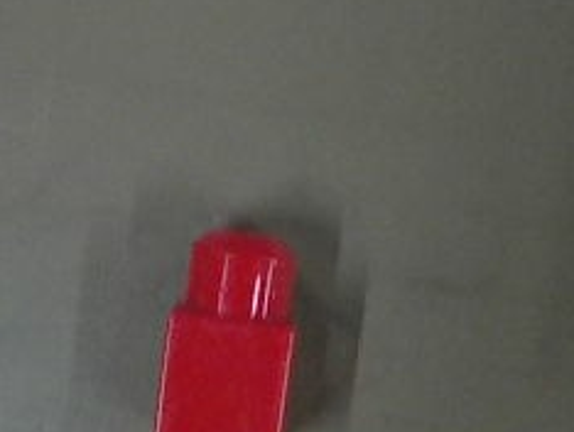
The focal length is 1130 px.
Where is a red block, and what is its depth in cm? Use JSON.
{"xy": [231, 332], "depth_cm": 27.1}
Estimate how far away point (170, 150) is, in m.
0.299
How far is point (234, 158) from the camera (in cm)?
29.9
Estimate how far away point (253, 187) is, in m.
0.299
